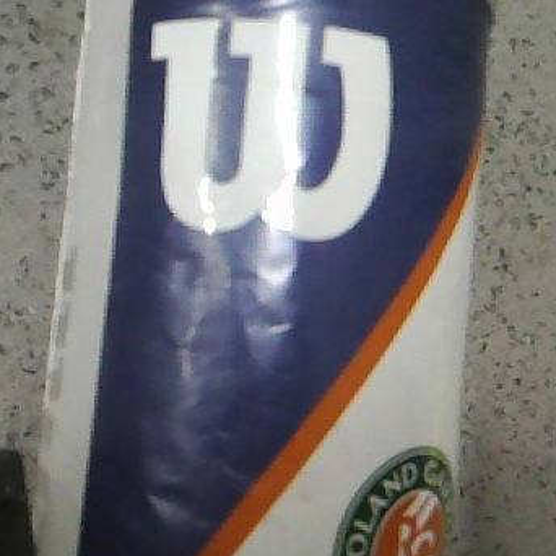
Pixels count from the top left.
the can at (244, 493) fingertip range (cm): 3
